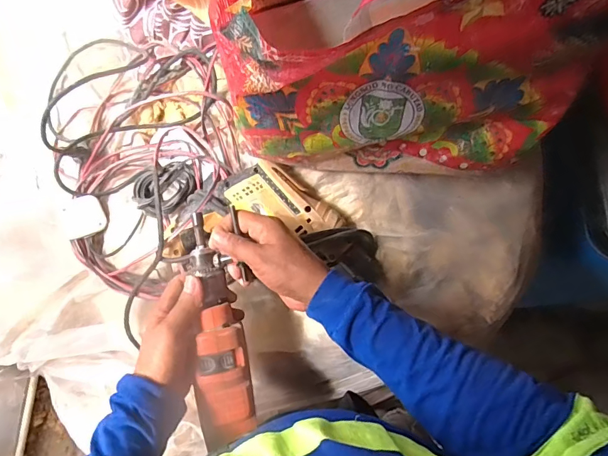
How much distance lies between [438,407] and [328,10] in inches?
14.63

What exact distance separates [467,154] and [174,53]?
0.42m

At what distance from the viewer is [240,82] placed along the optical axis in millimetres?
390

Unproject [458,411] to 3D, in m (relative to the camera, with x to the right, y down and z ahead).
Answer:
(0.124, 0.148, 0.363)

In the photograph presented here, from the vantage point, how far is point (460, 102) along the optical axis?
16.39 inches

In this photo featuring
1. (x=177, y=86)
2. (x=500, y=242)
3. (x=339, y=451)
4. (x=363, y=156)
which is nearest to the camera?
(x=339, y=451)

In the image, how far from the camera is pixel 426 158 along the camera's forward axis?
19.10 inches

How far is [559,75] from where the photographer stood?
41.1 centimetres

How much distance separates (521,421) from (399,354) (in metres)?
0.10

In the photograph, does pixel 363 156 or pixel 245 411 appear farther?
pixel 363 156

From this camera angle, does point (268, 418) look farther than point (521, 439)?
Yes

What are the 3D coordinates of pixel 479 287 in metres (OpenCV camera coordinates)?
(0.212, 0.072, 0.544)

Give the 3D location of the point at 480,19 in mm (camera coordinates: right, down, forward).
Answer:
(141, -169, 355)

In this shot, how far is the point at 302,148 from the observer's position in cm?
47.1

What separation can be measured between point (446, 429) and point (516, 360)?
1436 mm

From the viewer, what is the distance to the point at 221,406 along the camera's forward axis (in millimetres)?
426

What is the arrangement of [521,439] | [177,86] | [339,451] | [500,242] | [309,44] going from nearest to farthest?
[339,451]
[521,439]
[309,44]
[500,242]
[177,86]

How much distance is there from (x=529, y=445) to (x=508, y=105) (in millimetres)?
299

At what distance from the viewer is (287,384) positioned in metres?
0.60

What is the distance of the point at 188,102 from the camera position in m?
0.63

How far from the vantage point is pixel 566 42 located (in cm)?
38.5

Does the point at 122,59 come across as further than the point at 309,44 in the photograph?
Yes

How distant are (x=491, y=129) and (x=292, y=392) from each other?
41.5 centimetres
